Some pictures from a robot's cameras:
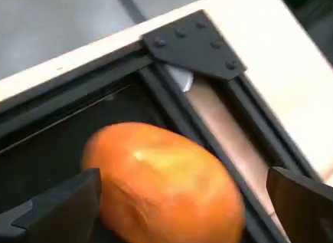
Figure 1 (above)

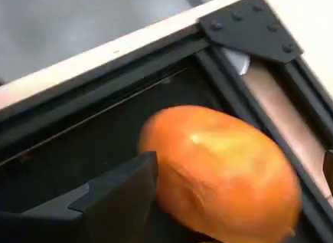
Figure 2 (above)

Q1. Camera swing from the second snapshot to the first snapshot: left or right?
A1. Right.

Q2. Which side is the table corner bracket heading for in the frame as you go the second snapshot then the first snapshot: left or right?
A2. Left.

